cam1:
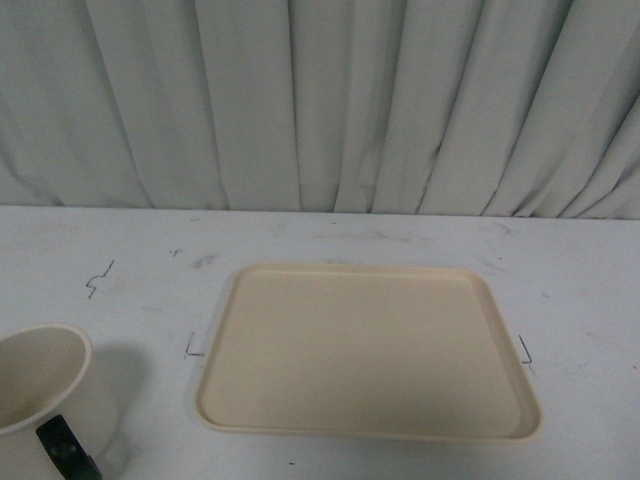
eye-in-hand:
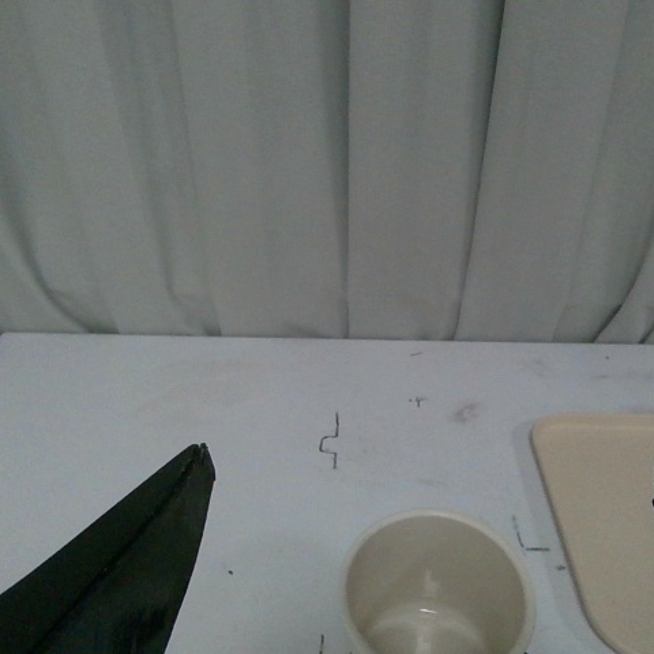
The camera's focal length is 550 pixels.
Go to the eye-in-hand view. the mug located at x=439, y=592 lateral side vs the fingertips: Right.
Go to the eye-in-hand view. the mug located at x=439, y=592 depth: 335 mm.
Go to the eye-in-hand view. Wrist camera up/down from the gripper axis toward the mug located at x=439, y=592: Down.
